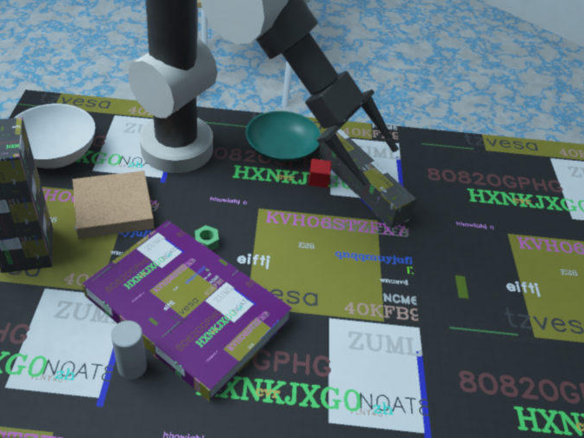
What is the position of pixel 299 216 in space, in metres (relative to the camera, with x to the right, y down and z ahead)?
(0.011, -0.003, 0.939)

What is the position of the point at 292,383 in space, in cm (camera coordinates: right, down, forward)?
(0.0, 19.8, 74.6)

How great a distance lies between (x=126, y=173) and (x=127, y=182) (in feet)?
0.071

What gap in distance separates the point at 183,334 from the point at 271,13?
38.6 cm

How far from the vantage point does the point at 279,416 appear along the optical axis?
2.347 ft

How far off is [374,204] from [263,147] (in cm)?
21.6

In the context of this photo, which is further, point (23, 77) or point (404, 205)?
point (23, 77)

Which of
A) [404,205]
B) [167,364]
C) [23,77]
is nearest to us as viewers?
[167,364]

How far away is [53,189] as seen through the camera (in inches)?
36.52

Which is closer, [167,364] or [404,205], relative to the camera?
[167,364]

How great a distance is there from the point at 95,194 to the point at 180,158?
14.2 cm

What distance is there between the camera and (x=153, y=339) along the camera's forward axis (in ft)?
2.416

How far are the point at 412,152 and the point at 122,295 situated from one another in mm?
555

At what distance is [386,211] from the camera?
931 mm

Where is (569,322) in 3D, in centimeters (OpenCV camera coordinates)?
(37.1, 13.9, 85.2)

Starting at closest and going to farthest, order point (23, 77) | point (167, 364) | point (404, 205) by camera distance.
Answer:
point (167, 364)
point (404, 205)
point (23, 77)

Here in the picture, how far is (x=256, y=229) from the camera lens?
2.992 feet

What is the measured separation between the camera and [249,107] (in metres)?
2.611

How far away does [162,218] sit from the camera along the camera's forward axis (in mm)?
909

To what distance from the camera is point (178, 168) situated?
3.171ft

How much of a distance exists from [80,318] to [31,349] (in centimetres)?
6.9

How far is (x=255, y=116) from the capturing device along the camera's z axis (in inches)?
41.38
